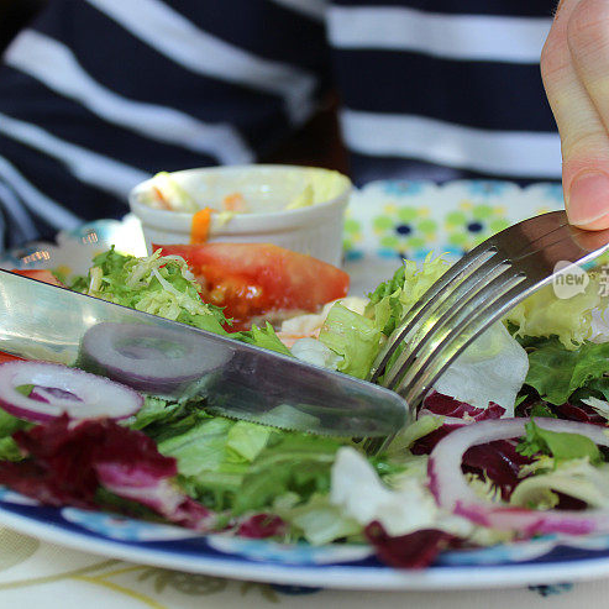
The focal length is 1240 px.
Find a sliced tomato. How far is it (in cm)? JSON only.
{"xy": [260, 281], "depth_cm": 36.9}
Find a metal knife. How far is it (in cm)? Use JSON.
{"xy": [148, 351], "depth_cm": 28.3}
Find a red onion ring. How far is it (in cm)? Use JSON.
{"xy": [565, 521], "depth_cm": 23.2}
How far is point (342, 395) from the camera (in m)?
0.261
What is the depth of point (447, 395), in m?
0.294
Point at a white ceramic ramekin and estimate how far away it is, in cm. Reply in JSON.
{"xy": [261, 209], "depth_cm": 45.2}
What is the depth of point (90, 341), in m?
0.289
